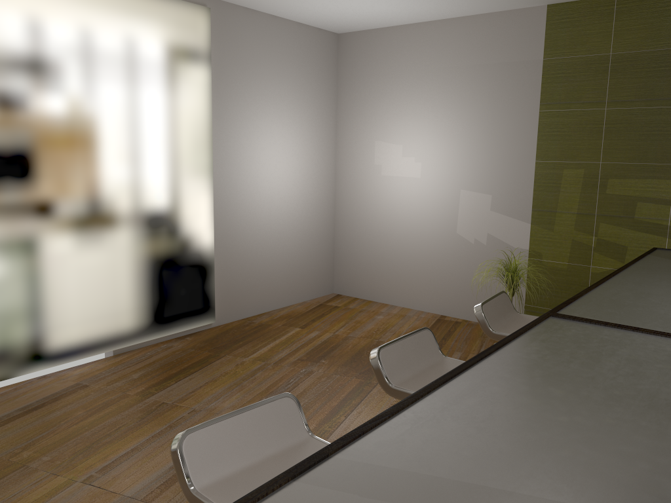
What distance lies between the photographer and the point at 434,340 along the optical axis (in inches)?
90.8

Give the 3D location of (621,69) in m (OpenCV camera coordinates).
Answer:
(2.18, -1.39, 4.44)

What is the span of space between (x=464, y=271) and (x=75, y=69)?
11.9 feet

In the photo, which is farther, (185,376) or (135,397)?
(185,376)

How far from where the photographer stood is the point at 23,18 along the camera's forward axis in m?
3.57

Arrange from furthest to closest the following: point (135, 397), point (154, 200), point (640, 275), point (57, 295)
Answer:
point (154, 200)
point (57, 295)
point (135, 397)
point (640, 275)

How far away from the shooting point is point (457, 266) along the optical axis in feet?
18.0

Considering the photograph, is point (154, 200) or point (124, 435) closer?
point (124, 435)

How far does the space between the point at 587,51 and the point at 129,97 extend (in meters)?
3.52

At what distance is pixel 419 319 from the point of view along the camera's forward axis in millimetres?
5488

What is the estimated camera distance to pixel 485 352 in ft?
3.86

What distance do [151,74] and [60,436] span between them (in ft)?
8.53

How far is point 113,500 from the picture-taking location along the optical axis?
8.39 ft

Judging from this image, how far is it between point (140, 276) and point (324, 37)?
306 centimetres

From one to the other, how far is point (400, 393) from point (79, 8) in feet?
11.1

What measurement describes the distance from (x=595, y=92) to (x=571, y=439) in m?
4.39

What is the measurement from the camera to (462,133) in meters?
5.29

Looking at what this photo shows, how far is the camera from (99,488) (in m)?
2.64

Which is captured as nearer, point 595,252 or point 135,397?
point 135,397

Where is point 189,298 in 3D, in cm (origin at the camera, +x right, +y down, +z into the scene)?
(-122, 39, 484)

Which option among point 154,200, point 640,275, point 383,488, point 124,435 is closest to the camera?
point 383,488

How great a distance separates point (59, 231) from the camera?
3.91 m

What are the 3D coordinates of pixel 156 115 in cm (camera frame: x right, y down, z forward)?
(-135, -103, 439)
